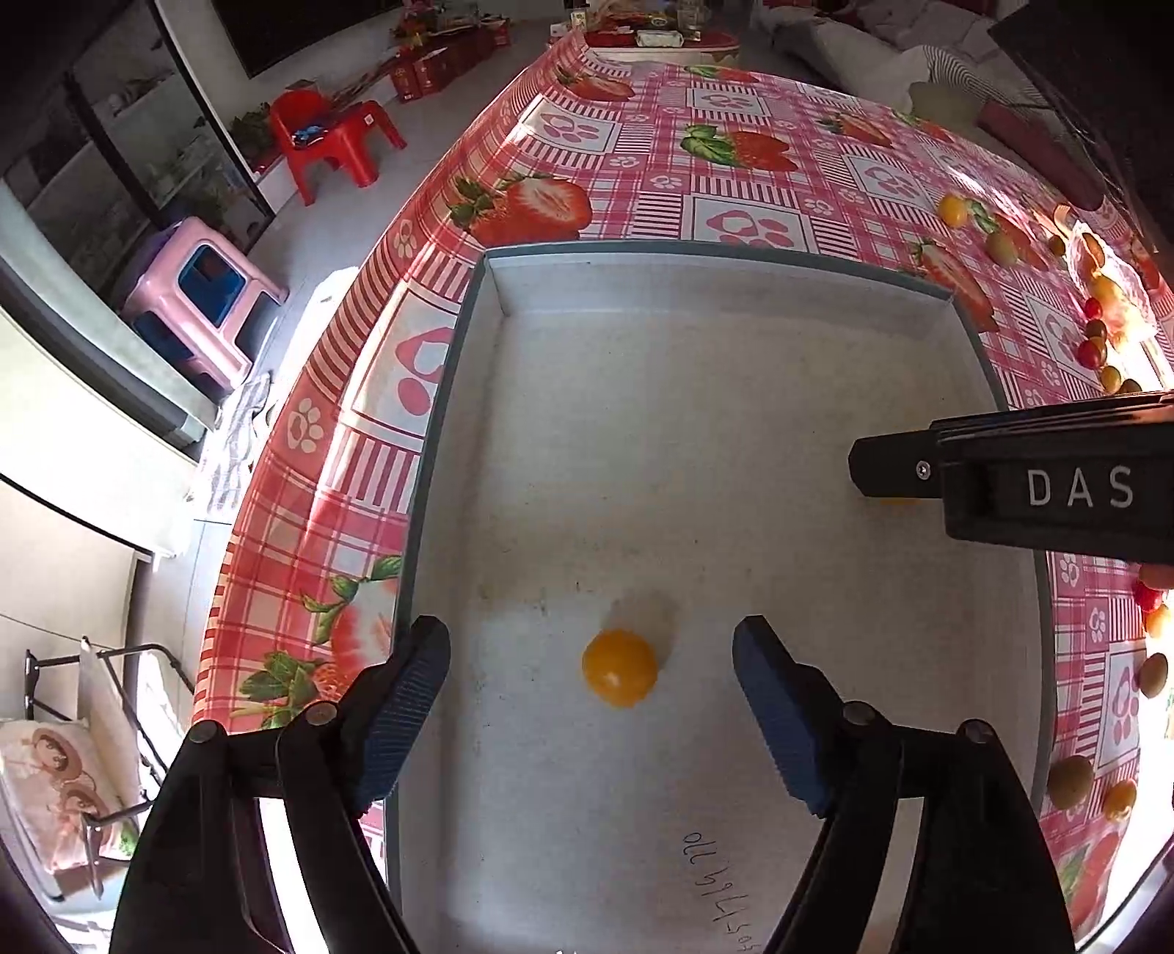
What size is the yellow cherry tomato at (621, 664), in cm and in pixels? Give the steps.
True size ~ 2.0 cm
Edge pixels: (595, 694), (644, 639)
Apparent size = sqrt((644 - 595)**2 + (694 - 639)**2) = 74 px
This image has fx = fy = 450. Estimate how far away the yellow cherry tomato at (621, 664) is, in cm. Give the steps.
Distance from the camera = focal length * true size / apparent size = 450 * 2.0 / 74 = 12.2 cm
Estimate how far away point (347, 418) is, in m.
0.147
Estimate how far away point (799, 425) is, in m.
0.156
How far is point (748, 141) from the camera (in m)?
0.248
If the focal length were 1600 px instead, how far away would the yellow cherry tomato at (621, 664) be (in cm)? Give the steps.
Distance from the camera = focal length * true size / apparent size = 1600 * 2.0 / 74 = 43.2 cm
